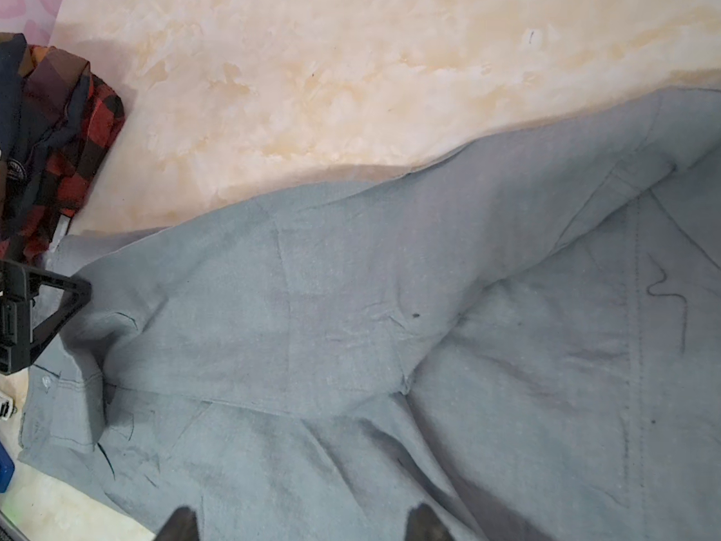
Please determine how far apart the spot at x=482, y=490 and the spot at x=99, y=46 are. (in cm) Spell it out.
sixty-two centimetres

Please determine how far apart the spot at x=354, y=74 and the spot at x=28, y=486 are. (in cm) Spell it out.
fifty-one centimetres

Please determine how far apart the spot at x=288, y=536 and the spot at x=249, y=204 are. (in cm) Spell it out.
twenty-three centimetres

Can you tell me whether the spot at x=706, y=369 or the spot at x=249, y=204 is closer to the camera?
the spot at x=706, y=369

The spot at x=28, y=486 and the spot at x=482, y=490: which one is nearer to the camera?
the spot at x=482, y=490

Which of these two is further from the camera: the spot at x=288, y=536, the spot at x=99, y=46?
the spot at x=99, y=46

